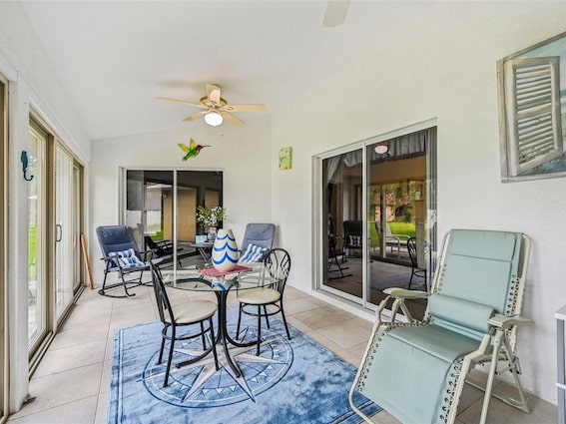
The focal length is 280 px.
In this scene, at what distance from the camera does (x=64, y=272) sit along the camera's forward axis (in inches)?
150

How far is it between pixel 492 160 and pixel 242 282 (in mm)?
2174

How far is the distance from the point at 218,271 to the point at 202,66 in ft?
7.09

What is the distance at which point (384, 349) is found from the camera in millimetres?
1741

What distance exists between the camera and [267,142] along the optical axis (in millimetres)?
5441

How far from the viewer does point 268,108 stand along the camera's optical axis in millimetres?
4841

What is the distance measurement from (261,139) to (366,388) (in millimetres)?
4567

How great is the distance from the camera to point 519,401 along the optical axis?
1785 millimetres

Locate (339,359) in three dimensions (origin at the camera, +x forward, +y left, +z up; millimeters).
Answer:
(2365, -481, -1237)

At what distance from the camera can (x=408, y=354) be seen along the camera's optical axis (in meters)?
1.63

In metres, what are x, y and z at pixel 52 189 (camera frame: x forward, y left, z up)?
(2.97, 2.31, 0.23)

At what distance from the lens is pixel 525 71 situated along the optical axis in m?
1.88

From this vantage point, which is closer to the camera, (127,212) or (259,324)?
(259,324)

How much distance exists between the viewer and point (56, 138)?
121 inches

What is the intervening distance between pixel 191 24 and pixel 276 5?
28.2 inches

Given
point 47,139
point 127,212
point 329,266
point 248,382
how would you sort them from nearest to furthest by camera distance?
point 248,382, point 47,139, point 329,266, point 127,212

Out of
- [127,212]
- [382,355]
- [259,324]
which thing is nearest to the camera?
[382,355]

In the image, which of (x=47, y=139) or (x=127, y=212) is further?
(x=127, y=212)

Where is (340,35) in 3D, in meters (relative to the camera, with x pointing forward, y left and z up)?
(2.89, -0.60, 1.80)

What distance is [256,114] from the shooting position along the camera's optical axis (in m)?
5.11

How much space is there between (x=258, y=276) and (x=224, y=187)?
3148 millimetres

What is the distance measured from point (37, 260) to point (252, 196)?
3254 mm

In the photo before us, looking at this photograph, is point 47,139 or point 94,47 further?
point 47,139
